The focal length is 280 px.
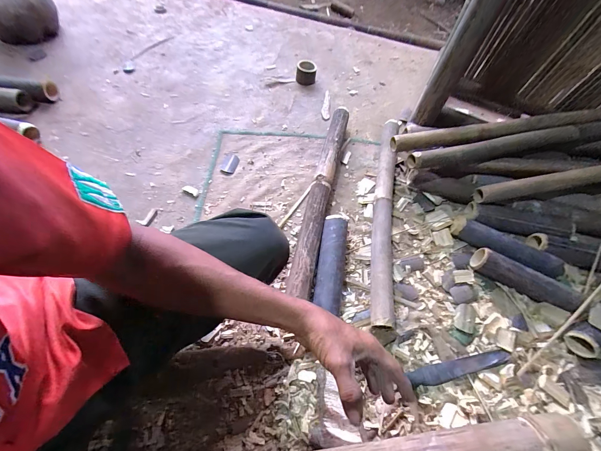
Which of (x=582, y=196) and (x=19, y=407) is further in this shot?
(x=582, y=196)

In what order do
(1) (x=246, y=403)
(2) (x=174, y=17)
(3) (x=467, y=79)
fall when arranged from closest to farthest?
(1) (x=246, y=403) → (3) (x=467, y=79) → (2) (x=174, y=17)

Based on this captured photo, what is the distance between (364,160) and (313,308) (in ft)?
2.051

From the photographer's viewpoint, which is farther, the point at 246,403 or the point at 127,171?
the point at 127,171

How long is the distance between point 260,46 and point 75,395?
117.3 cm

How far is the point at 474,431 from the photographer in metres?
0.456

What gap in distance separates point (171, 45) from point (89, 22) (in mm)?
332

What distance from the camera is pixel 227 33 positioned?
3.638ft

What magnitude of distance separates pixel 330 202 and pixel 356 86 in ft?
1.819

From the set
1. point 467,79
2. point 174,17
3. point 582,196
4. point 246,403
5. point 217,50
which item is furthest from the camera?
point 174,17

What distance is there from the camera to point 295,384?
0.544m

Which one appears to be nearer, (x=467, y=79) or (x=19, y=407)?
(x=19, y=407)

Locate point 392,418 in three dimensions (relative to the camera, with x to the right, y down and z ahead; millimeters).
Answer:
(176, 370, 531)

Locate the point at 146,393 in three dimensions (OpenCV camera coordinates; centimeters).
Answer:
(-29.4, 32.1, 52.9)

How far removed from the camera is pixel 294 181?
2.640ft

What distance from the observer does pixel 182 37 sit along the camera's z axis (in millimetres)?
1100

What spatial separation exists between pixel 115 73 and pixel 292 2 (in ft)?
3.939

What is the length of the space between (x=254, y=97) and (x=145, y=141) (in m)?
0.391

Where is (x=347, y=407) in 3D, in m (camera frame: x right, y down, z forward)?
(0.054, 0.208, 0.316)

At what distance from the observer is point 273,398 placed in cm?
53.3

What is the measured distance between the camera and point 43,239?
20.1 cm

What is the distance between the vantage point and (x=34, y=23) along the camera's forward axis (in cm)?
92.6

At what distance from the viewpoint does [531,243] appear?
70.6cm
